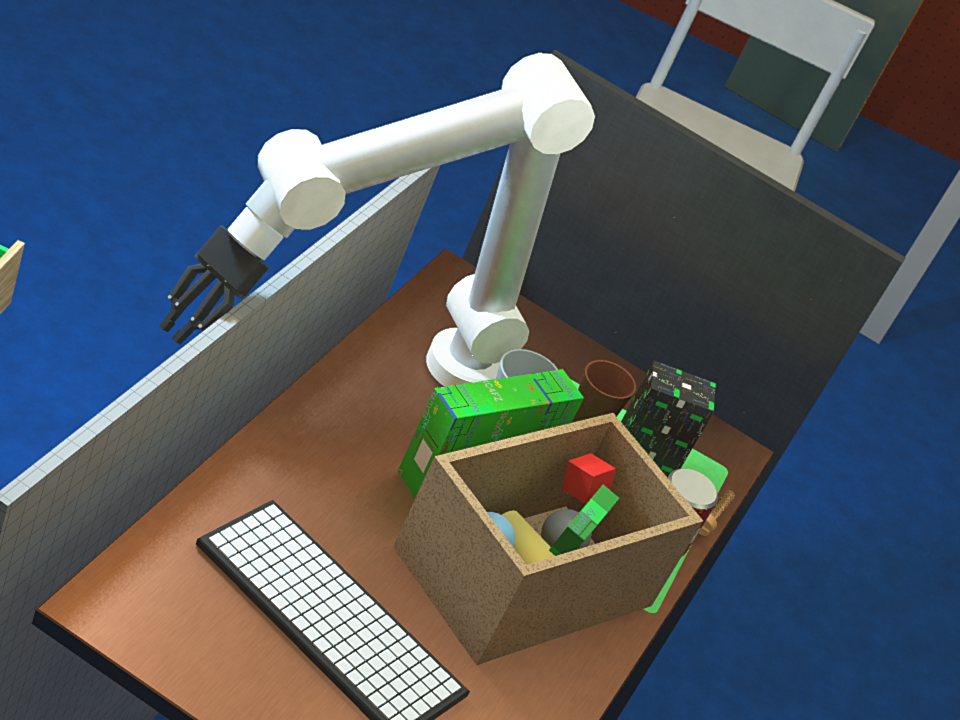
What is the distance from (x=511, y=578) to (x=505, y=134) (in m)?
0.569

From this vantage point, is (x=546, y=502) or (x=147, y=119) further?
(x=147, y=119)

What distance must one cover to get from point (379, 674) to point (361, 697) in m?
0.044

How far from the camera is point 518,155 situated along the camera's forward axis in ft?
7.824

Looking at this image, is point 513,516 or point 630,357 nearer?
point 513,516

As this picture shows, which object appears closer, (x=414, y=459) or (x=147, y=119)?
(x=414, y=459)

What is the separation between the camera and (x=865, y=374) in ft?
15.577

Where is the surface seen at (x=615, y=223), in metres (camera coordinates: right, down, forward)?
(0.215, -0.217, 2.917)

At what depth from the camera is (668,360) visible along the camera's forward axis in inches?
117.76

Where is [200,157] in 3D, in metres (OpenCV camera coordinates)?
(-0.679, -0.492, 4.466)

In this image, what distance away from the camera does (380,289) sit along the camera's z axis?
2.938 meters

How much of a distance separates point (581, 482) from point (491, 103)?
1.641 feet

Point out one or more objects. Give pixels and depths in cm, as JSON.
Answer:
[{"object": "block", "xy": [587, 477], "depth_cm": 237.0}]

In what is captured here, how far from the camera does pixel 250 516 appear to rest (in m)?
2.296

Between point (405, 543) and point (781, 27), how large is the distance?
2.397m

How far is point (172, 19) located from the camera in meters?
4.877

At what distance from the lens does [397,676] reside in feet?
7.182

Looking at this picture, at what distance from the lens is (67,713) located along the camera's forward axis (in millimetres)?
2705
